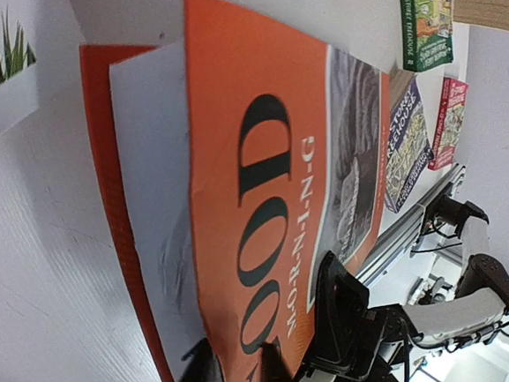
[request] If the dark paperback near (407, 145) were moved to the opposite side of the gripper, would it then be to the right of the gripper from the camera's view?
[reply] no
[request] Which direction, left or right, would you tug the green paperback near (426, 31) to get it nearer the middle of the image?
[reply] left
